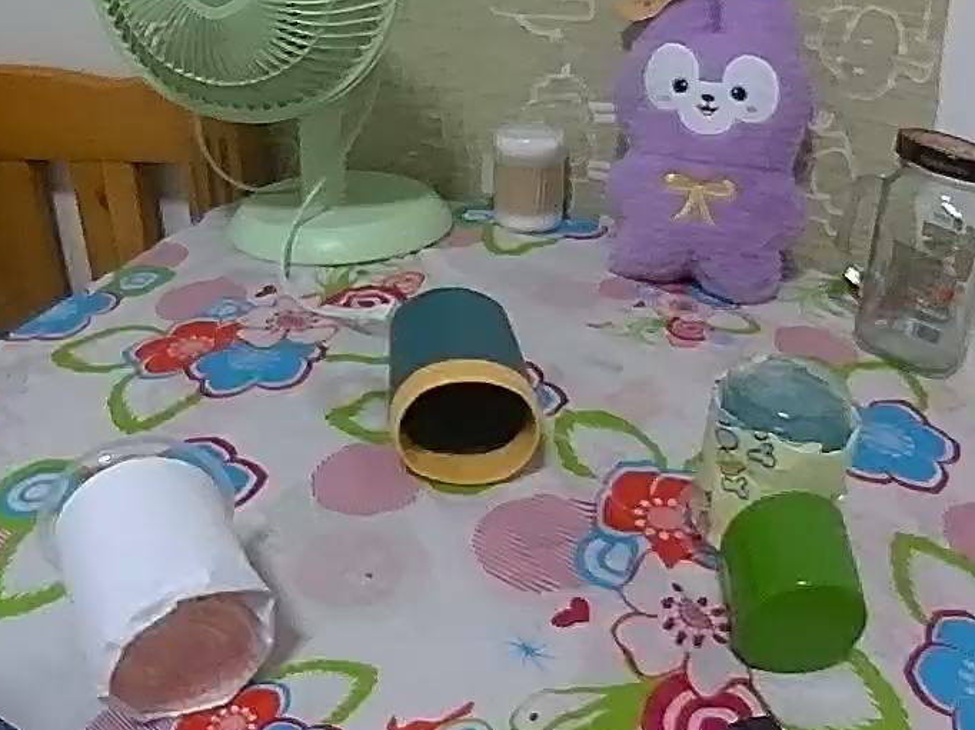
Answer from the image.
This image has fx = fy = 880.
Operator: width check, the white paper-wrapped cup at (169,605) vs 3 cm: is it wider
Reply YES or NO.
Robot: YES
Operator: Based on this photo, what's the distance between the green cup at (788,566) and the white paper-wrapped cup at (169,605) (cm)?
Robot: 20.7 cm
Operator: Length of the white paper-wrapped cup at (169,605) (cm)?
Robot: 9.2 cm
